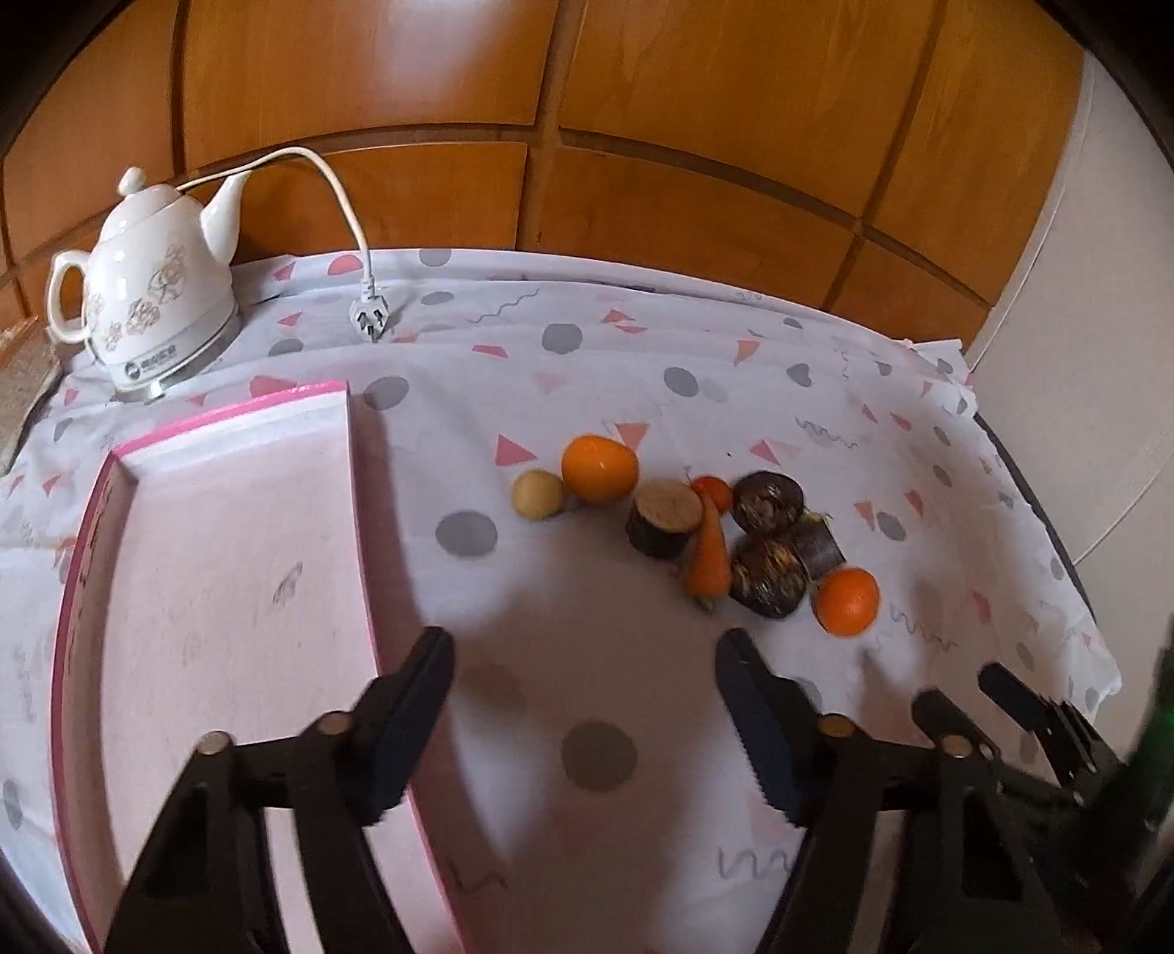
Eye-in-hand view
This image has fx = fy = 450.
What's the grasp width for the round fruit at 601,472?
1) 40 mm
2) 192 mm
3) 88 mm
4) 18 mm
1)
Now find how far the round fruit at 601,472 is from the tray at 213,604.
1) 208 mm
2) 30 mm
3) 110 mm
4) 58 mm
1)
